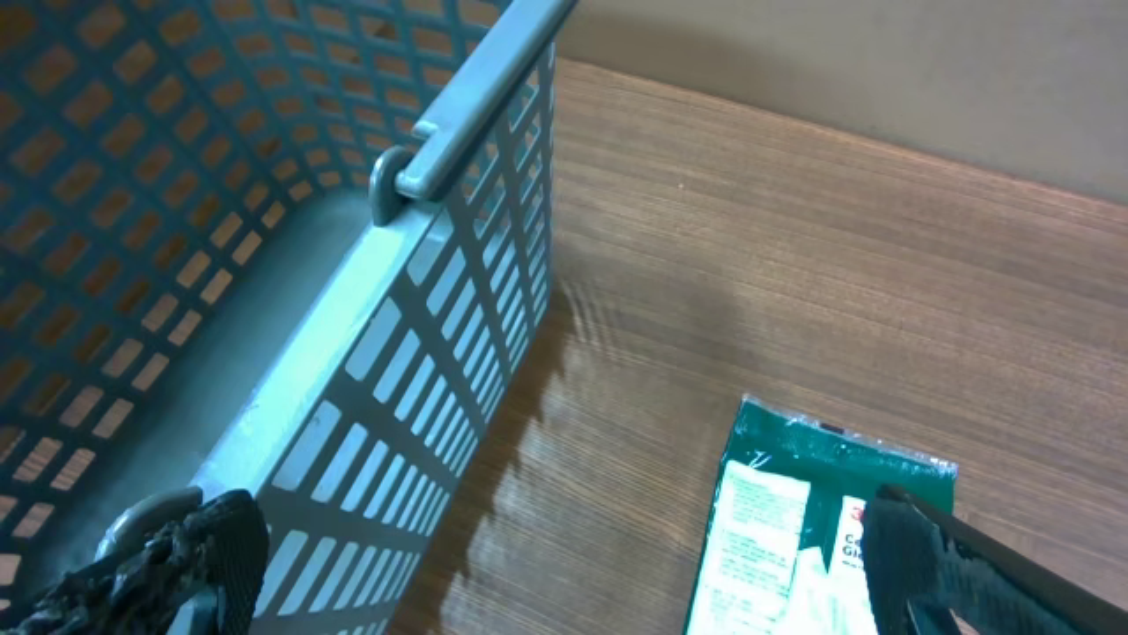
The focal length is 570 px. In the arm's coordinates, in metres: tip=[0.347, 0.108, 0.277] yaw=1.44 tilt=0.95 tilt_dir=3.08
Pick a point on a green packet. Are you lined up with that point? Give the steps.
Green packet: at (804, 470)
Spot straight below the gripper: (608, 597)
Offset right in the picture ~ 0.125 m
Offset up in the picture ~ 0.072 m
Picture right, in the arm's axes = (cos(yaw), sin(yaw)) = (cos(1.44), sin(1.44)) = (0.130, 0.991)
Picture up, in the arm's axes = (-sin(yaw), cos(yaw)) = (-0.991, 0.130)
Move = offset right * picture right + offset up * picture up = 0.125 * (0.130, 0.991) + 0.072 * (-0.991, 0.130) = (-0.055, 0.133) m
Goal = tip + move = (0.347, 0.108) + (-0.055, 0.133) = (0.292, 0.241) m
Distance to move = sqrt((-0.055)**2 + 0.133**2) = 0.144 m
Lined up (within 0.02 m)? 0.144 >= 0.02, so no
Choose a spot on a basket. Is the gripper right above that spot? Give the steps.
Basket: at (275, 298)
Spot straight below the gripper: (608, 597)
Offset right in the picture ~ -0.247 m
Offset up in the picture ~ 0.201 m
Picture right, in the arm's axes = (cos(yaw), sin(yaw)) = (cos(1.44), sin(1.44)) = (0.130, 0.991)
Picture up, in the arm's axes = (-sin(yaw), cos(yaw)) = (-0.991, 0.130)
Move = offset right * picture right + offset up * picture up = -0.247 * (0.130, 0.991) + 0.201 * (-0.991, 0.130) = (-0.231, -0.219) m
Goal = tip + move = (0.347, 0.108) + (-0.231, -0.219) = (0.116, -0.111) m
Distance to move = sqrt((-0.231)**2 + (-0.219)**2) = 0.318 m
Lined up (within 0.02 m)? 0.318 >= 0.02, so no
